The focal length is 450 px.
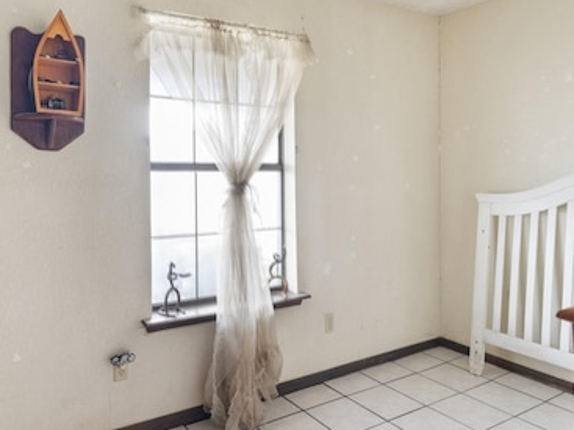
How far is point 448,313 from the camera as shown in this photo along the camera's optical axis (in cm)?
357

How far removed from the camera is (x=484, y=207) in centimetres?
316

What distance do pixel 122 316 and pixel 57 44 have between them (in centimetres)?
131

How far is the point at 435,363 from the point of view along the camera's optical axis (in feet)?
10.9

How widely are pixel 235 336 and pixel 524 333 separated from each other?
6.01 ft

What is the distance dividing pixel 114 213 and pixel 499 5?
9.32 ft

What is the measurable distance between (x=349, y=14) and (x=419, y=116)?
3.08ft

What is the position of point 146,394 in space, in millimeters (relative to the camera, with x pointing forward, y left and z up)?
(2253, 716, -895)

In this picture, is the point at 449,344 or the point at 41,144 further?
the point at 449,344

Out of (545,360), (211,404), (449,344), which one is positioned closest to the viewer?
(211,404)

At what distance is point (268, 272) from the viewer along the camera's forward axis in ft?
8.84

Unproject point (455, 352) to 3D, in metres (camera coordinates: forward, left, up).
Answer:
(3.52, -1.21, -0.99)

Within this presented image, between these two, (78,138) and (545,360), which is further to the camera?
(545,360)

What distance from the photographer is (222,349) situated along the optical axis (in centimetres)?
235

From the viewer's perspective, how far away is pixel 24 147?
6.01 feet

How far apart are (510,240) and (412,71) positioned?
1.33 m

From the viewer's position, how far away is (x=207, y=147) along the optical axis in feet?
7.62

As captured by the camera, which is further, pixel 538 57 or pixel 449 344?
pixel 449 344

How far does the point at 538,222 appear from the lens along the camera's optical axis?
2.95 m

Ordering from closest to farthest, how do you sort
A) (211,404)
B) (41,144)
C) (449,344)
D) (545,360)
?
(41,144) < (211,404) < (545,360) < (449,344)

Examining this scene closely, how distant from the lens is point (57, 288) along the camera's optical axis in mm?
1962

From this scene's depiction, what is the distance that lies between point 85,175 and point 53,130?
0.26 meters

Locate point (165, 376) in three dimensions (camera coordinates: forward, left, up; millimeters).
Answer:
(2303, 635, -817)
